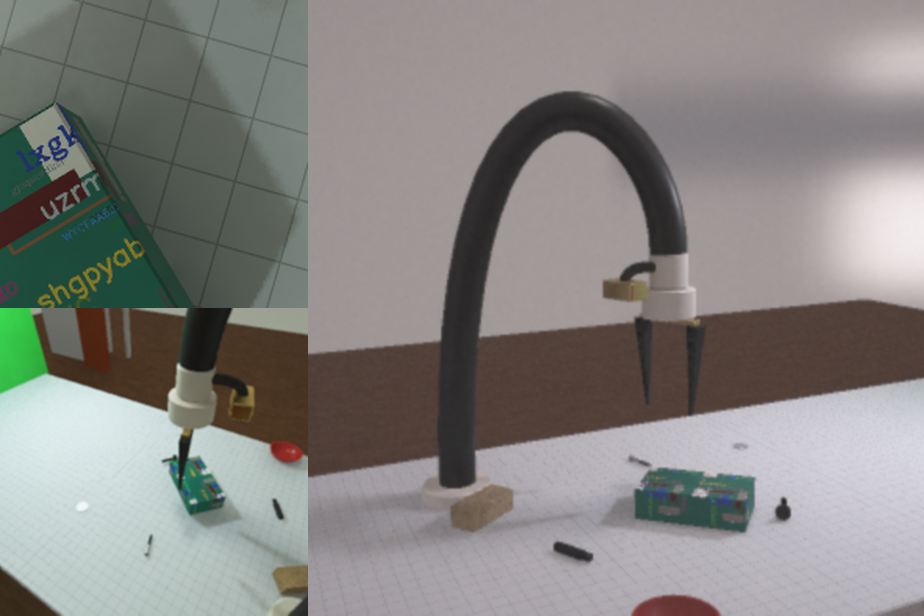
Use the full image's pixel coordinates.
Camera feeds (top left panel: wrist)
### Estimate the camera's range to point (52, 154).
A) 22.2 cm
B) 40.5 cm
A

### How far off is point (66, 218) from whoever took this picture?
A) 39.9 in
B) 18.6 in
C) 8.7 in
C

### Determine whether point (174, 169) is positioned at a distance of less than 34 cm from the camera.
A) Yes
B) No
A

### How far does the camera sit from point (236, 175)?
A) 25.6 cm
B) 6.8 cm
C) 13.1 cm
A

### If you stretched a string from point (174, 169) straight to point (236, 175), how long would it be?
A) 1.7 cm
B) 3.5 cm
A

